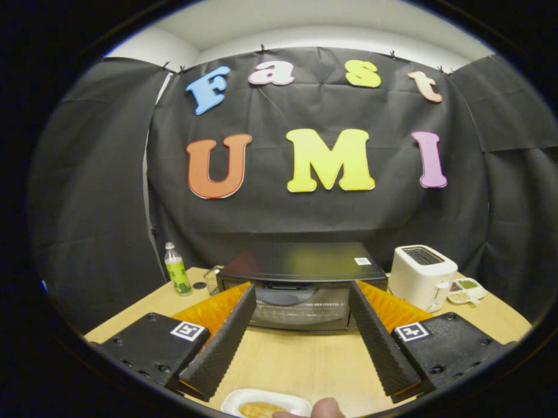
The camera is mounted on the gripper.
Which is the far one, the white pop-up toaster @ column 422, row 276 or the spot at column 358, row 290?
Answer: The white pop-up toaster @ column 422, row 276
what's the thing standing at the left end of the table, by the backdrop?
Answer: It's a clear plastic bottle with a green label.
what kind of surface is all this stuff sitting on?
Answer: A light wood tabletop.
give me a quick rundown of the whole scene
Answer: A gripper with two dark jaws reaches over a light wood table toward a black oven-like appliance, with a green-labelled bottle to its left and a white toaster to its right. A white dish with yellowish food is at the near edge, with a fingertip beside it. Behind the table, a black backdrop carries colorful letters spelling "Fast UMI".
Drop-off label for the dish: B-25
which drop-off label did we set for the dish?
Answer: B-25
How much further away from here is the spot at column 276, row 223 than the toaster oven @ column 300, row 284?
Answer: 41.9 cm
